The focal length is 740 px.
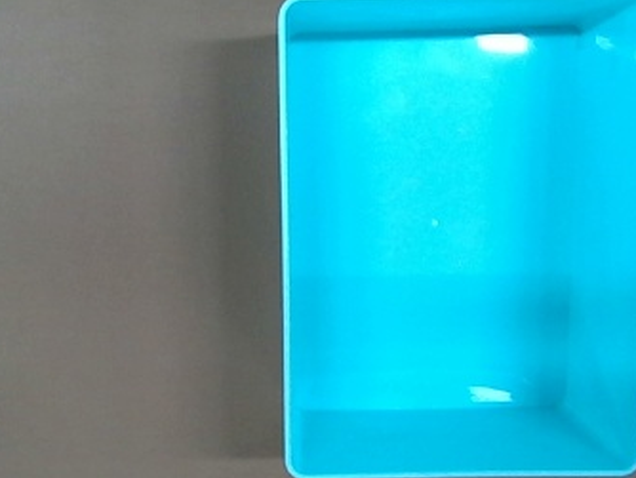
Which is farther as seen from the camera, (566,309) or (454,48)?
(566,309)

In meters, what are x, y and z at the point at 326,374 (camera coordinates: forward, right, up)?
(0.599, 0.005, -0.109)

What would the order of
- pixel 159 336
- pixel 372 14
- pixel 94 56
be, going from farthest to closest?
pixel 159 336 > pixel 94 56 > pixel 372 14

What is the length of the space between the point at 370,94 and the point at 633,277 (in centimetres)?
22.5

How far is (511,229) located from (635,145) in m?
0.106

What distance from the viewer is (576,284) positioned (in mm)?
601

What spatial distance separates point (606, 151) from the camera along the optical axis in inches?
22.26

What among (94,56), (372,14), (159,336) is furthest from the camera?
(159,336)

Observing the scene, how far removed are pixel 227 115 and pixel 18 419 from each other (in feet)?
0.991

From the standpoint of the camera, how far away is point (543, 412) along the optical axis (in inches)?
24.08

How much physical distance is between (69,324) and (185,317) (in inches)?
3.70

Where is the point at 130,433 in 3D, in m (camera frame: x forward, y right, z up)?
(0.590, -0.154, -0.160)

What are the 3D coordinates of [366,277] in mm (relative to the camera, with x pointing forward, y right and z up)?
(589, 36, -30)

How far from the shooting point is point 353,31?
0.559 metres

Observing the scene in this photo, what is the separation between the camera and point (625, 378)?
0.541m

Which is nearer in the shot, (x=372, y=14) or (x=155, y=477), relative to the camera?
(x=372, y=14)

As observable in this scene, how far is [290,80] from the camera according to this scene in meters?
0.560

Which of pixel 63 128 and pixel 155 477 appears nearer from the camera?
pixel 63 128

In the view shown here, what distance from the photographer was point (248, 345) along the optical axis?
58.9 cm

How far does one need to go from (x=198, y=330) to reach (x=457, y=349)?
20.7 cm

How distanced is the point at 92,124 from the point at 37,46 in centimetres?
7.2

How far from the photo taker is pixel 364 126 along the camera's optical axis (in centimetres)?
57.1

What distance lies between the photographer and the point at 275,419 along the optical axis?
1.967ft
